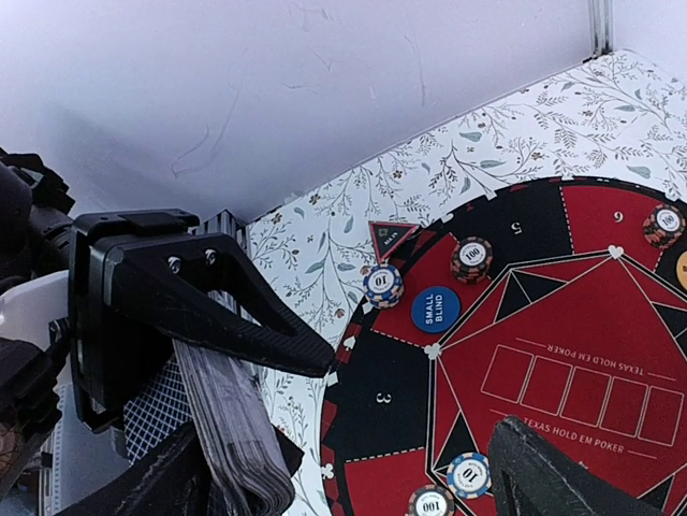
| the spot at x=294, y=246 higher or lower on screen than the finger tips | higher |
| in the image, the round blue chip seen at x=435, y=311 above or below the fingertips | above |
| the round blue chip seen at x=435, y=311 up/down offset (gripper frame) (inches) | down 4 |
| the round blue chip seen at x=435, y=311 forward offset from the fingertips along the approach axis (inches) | 9 |
